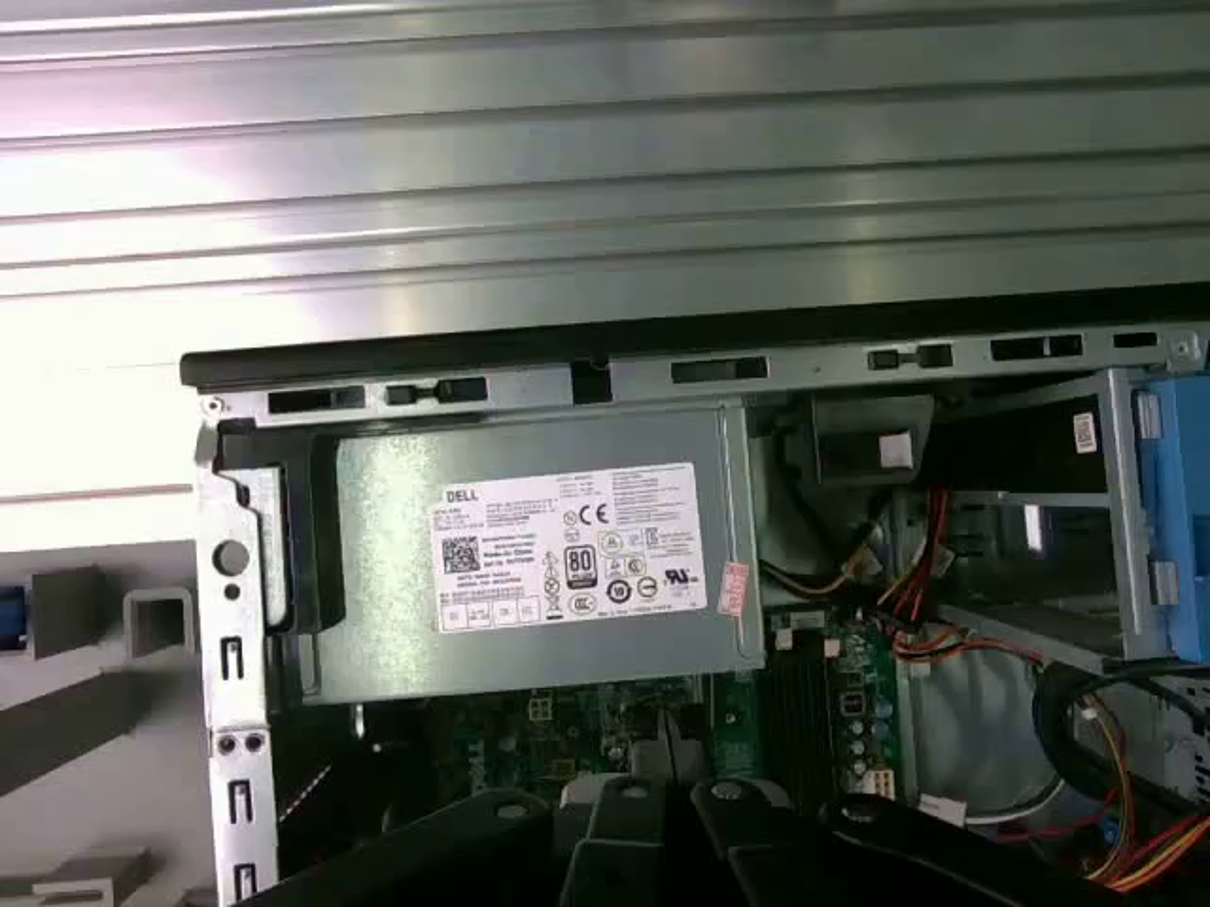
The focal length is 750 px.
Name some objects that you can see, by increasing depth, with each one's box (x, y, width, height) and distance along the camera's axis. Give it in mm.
silver power supply unit: [308, 406, 454, 297]; 216 mm
black cable bundle: [1032, 661, 178, 153]; 300 mm
green motherboard: [427, 675, 333, 126]; 352 mm
green motherboard: [826, 622, 76, 175]; 357 mm

